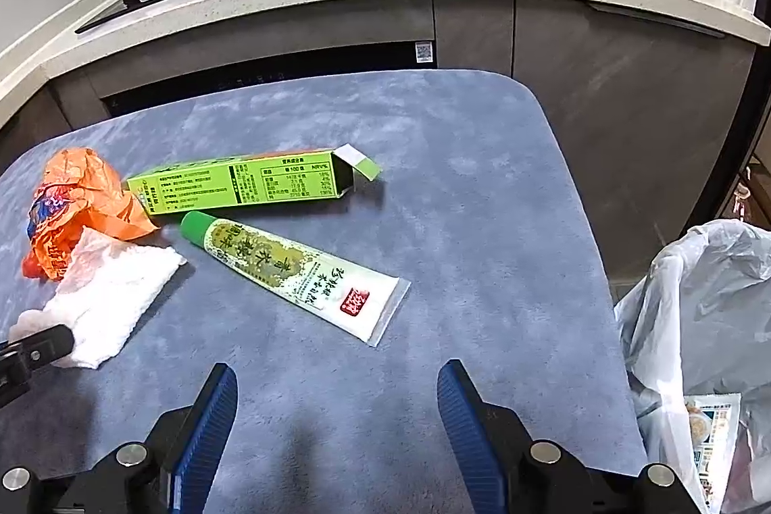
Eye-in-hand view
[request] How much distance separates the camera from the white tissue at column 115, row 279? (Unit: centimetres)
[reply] Around 23.2 centimetres
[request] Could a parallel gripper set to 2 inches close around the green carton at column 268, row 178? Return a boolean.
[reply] True
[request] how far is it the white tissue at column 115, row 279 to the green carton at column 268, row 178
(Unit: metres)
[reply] Around 0.113 metres
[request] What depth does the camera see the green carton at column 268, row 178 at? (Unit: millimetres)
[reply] Around 235 millimetres
